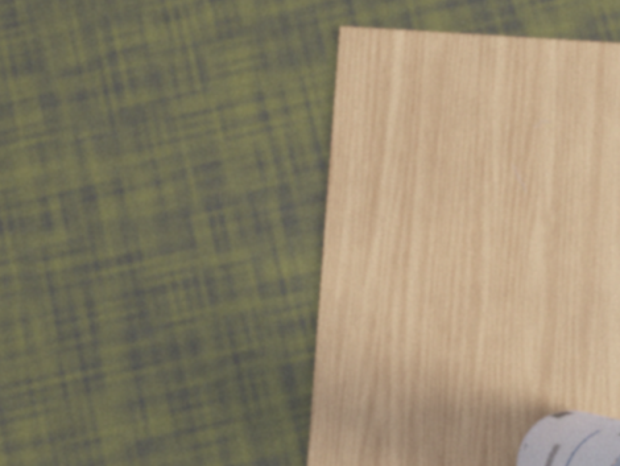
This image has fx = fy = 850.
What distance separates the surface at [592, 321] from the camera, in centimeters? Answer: That's 41.0 centimeters.
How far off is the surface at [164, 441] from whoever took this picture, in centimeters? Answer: About 41.1 centimeters from the camera.
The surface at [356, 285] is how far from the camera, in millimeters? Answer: 417 millimeters from the camera.
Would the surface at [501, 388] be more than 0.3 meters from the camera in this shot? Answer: yes
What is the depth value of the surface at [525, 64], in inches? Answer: That's 16.9 inches.
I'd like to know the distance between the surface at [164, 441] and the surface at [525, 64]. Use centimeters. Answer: About 26.0 centimeters, straight-line.
